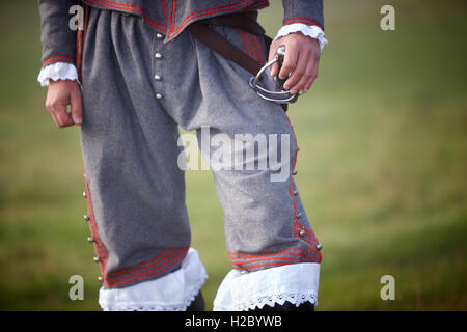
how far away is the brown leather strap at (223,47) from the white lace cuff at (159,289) About 0.50 metres
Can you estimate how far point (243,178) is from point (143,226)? About 0.26 metres
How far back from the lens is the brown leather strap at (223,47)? About 1.27 metres
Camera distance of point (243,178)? About 1.22 metres
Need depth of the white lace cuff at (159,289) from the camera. About 1.39 metres
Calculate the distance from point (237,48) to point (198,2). About 0.11 metres
